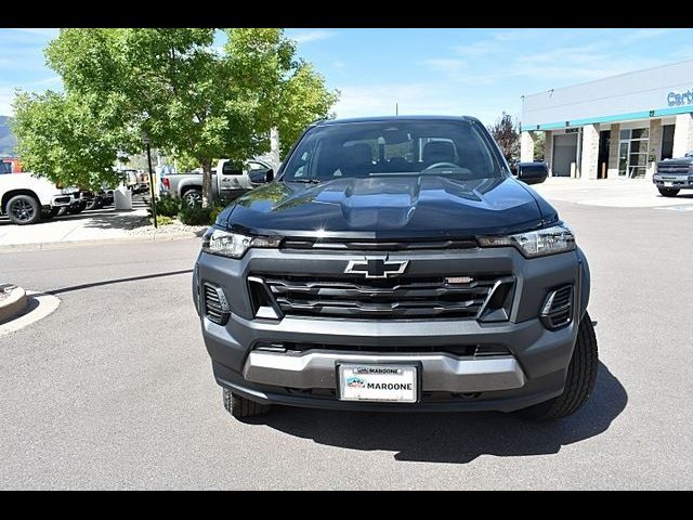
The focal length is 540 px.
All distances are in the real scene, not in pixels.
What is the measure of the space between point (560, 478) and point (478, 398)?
2.01 ft

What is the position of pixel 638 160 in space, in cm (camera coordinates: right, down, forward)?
(1696, -576, 3116)

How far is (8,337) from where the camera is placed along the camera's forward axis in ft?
15.9

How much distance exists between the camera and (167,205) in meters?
14.5

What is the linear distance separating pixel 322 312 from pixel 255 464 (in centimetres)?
93

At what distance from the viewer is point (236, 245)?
8.55ft

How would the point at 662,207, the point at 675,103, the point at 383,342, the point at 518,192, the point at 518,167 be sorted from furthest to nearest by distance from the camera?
the point at 675,103 → the point at 662,207 → the point at 518,167 → the point at 518,192 → the point at 383,342

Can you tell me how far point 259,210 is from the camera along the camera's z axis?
2.77m

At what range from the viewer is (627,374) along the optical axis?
3.74 metres

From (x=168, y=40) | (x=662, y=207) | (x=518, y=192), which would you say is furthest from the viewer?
(x=662, y=207)

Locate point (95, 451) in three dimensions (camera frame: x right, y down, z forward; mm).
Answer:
(-1356, 1034, 2898)

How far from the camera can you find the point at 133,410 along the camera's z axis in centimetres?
337

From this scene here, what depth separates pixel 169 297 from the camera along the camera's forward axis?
20.2 ft

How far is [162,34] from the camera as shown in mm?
11828

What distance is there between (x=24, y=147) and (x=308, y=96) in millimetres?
13215

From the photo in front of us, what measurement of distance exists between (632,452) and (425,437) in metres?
1.07

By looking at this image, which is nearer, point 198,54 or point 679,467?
point 679,467

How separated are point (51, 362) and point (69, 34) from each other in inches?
599

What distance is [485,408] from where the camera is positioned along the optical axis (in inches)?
96.8

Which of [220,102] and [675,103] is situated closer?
[220,102]

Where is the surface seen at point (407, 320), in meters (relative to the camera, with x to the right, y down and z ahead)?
(0.27, 0.27, 2.40)

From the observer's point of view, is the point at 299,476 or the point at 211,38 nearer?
the point at 299,476

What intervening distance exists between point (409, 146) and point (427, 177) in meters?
0.63
